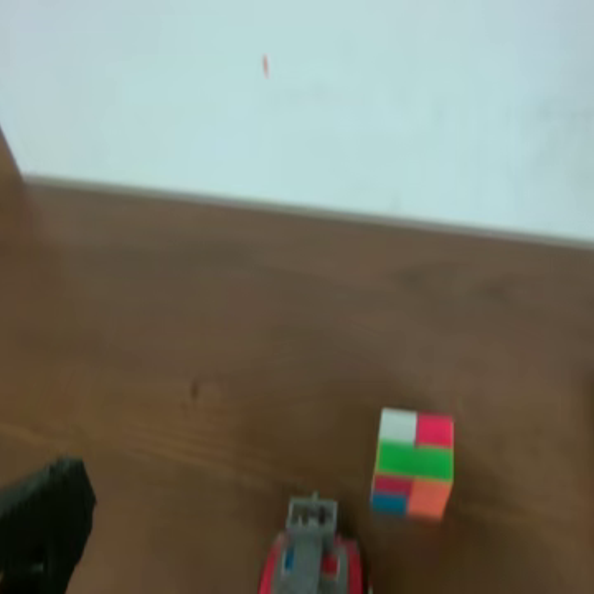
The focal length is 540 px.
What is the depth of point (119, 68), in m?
0.576
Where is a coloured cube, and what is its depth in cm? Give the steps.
Pixel: (416, 434)
Endpoints: (408, 516), (421, 412)
Span in the image = √((421 − 408)² + (516 − 412)²) = 105 px
True span ≈ 7.1 cm
Distance = focal length × true span / span in the image = 540 × 7.1 / 105 = 36.5 cm
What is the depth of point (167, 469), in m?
0.395
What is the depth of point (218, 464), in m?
0.398
